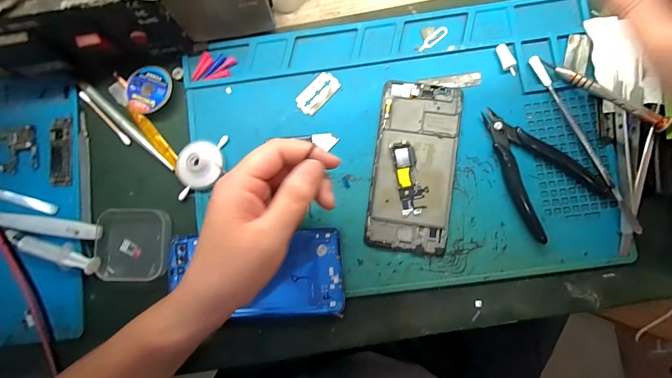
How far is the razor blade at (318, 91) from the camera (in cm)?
30.0
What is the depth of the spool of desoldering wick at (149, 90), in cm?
29.9
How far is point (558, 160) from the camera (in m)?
0.278
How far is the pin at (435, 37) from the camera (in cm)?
29.8
